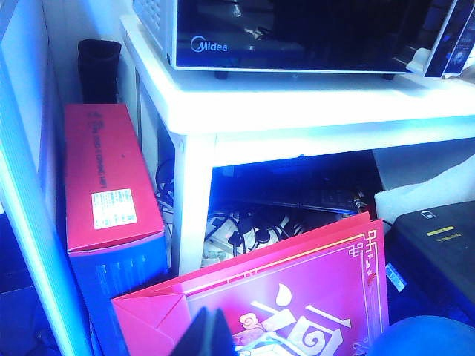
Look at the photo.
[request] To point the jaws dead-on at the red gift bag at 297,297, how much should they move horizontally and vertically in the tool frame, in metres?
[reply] right: 0.087, down: 0.320
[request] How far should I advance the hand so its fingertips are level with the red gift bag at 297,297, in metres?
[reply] 0.290
